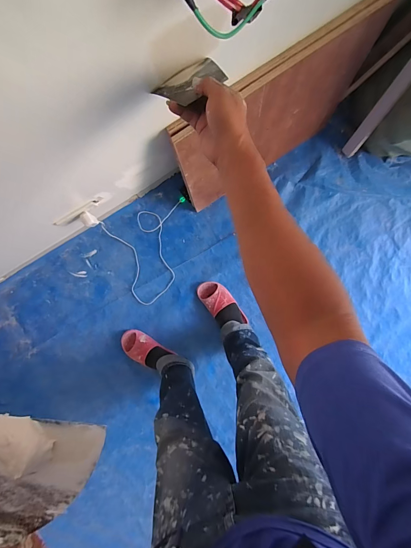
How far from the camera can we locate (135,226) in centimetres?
112.8

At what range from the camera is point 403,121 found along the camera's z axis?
91.6 centimetres

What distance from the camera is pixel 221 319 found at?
115.1 cm

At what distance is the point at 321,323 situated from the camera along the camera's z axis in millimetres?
300

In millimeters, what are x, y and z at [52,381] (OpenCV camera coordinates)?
(-624, 437, 1169)

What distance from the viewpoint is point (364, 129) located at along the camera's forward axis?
1.030 m

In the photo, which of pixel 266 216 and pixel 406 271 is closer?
pixel 266 216

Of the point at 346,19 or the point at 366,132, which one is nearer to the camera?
the point at 346,19

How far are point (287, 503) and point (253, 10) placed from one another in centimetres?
66.1

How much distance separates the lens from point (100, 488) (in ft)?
4.194

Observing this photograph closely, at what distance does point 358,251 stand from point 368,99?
56.2 cm

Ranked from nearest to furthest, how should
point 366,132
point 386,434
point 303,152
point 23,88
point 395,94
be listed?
point 386,434, point 23,88, point 395,94, point 366,132, point 303,152

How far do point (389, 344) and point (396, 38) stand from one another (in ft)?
3.658

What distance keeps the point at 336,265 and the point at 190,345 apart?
0.695 meters

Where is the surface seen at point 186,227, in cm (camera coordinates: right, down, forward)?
(-7.8, -18.8, 115.2)

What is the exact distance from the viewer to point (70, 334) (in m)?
1.156

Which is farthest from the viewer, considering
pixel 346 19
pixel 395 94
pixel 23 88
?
pixel 395 94

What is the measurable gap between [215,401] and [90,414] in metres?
0.531

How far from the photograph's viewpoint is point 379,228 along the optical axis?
120.1cm

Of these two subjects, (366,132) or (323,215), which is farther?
(323,215)

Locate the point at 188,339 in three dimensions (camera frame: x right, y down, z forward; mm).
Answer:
(-73, 276, 1215)

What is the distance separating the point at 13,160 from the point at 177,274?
75.1cm

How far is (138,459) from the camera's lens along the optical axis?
1.271 meters
